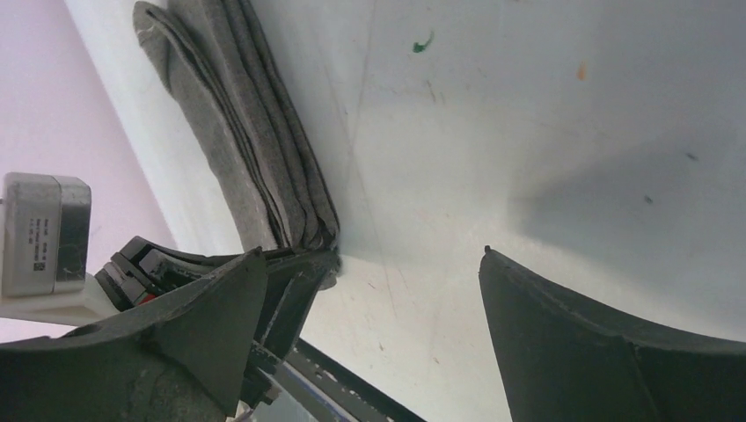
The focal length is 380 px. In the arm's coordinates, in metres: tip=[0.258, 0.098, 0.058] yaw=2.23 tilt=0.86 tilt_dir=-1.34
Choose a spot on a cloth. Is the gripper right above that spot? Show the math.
Cloth: pixel (203, 43)
Where the gripper would land: (446, 209)
Offset right in the picture: about -0.227 m
Offset up in the picture: about 0.047 m
Picture right, in the arm's axes = (cos(yaw), sin(yaw)) = (cos(2.23), sin(2.23)) = (-0.612, 0.790)
Picture up, in the arm's axes = (-sin(yaw), cos(yaw)) = (-0.790, -0.612)
Move = offset right * picture right + offset up * picture up = -0.227 * (-0.612, 0.790) + 0.047 * (-0.790, -0.612) = (0.102, -0.208) m
Goal = tip + move = (0.258, 0.098) + (0.102, -0.208) = (0.360, -0.110) m
Length of the move = sqrt(0.102^2 + (-0.208)^2) = 0.232 m
Lined up (within 0.02 m)? 0.232 >= 0.02, so no
